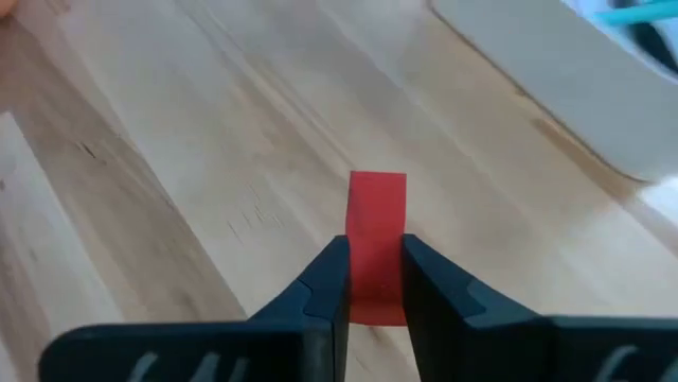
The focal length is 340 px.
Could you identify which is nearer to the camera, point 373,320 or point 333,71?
point 373,320

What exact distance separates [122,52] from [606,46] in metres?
0.25

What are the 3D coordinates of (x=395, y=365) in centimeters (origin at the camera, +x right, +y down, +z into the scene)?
(2.2, 7.6, 14.9)

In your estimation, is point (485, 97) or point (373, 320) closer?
point (373, 320)

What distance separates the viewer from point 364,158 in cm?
18.2

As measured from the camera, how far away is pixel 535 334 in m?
0.04

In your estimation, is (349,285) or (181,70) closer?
(349,285)

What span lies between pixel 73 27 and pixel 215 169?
0.13 m

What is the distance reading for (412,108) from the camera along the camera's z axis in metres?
0.19

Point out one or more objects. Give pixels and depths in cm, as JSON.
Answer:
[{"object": "red crayon", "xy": [376, 239], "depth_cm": 10.3}]

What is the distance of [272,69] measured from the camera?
7.85 inches

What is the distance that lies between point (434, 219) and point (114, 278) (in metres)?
0.15

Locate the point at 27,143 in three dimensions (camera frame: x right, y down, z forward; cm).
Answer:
(-16.6, -2.5, 17.8)

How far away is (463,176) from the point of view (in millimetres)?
181

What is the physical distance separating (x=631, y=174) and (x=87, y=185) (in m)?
0.28

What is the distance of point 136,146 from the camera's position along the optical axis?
0.18 m

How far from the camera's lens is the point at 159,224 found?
16.6 cm

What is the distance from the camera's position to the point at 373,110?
0.19m
